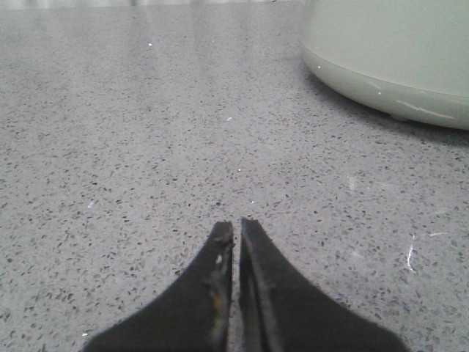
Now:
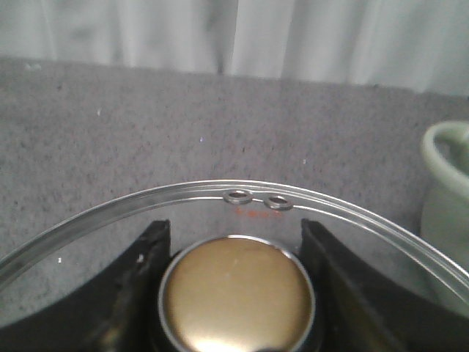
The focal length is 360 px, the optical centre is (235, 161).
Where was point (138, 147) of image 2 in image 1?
[58, 46]
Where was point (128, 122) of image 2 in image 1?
[46, 35]
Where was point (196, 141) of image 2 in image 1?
[114, 39]
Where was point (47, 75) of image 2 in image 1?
out of view
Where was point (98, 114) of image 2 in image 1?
[16, 34]
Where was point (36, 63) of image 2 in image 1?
out of view
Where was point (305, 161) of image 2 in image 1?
[214, 40]
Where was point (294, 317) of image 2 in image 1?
on the gripper
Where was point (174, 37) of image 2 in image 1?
out of view
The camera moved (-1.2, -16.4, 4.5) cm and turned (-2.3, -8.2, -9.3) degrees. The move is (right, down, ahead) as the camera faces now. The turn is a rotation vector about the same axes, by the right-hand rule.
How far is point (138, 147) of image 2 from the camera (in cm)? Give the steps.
Match in image 1: (58, 46)
Lens distortion: small
Without the rotation = (58, 46) rotated by (2.3, 8.2, 9.3) degrees = (137, 14)
Disparity in y = 14 - 147 = -133 px
Pixels from centre = 14 - 161 = -147 px
Depth = (focal length × move down - pixels from centre × move ahead) / disparity = (360 × (-16.4) - (-147) × 4.5) / (-133) = (-5904 - (-661.5)) / (-133) = -5242.5 / (-133) = 39.4 cm
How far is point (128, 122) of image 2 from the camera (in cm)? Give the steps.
Match in image 1: (46, 35)
Lens distortion: small
Without the rotation = (46, 35) rotated by (2.3, 8.2, 9.3) degrees = (127, 3)
Disparity in y = 3 - 122 = -119 px
Pixels from centre = 3 - 161 = -158 px
Depth = (focal length × move down - pixels from centre × move ahead) / disparity = (360 × (-16.4) - (-158) × 4.5) / (-119) = (-5904 - (-711)) / (-119) = -5193 / (-119) = 43.6 cm
